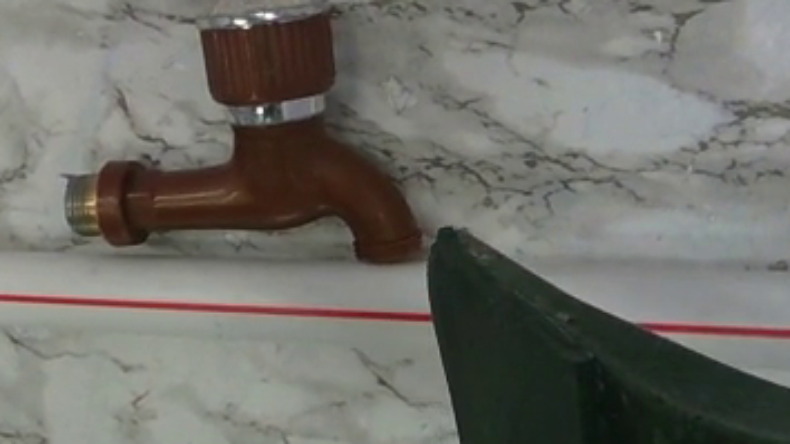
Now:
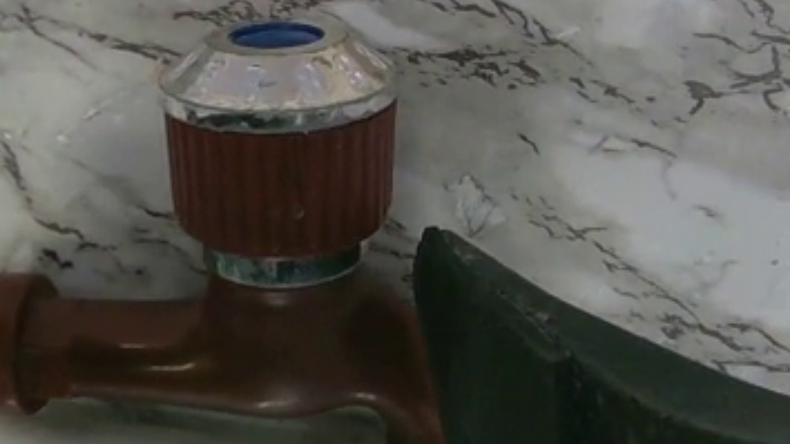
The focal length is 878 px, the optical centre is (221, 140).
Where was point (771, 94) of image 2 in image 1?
[563, 4]
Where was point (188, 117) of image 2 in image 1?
[209, 26]
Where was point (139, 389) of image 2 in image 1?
[198, 218]
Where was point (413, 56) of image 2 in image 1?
[352, 6]
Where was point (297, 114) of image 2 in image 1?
[266, 19]
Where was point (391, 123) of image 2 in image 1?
[327, 31]
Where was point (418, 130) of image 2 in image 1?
[359, 51]
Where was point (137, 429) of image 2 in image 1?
[200, 258]
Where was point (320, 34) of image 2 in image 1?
out of view
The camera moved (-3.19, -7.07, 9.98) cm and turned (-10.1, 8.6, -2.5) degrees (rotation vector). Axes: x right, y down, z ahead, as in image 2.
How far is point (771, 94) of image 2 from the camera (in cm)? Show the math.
In image 1: (563, 4)
Lens distortion: small
With the camera's turn undone = (563, 4) rotated by (10.1, -8.6, 2.5) degrees = (438, -138)
Disparity in x = 438 - 771 = -333 px
Pixels from centre = 438 - 221 = 217 px
Depth = (focal length × move right - pixels from centre × move ahead) / disparity = (878 × (-3.19) - 217 × 9.98) / (-333) = (-2800.82 - 2165.66) / (-333) = -4966.48 / (-333) = 14.9 cm
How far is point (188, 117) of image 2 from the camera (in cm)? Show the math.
In image 1: (209, 26)
Lens distortion: small
With the camera's turn undone = (209, 26) rotated by (10.1, -8.6, 2.5) degrees = (81, -143)
Disparity in y = -143 - 117 = -260 px
Pixels from centre = -143 - 140 = -283 px
Depth = (focal length × move down - pixels from centre × move ahead) / disparity = (878 × (-7.07) - (-283) × 9.98) / (-260) = (-6207.46 - (-2824.34)) / (-260) = -3383.12 / (-260) = 13.0 cm
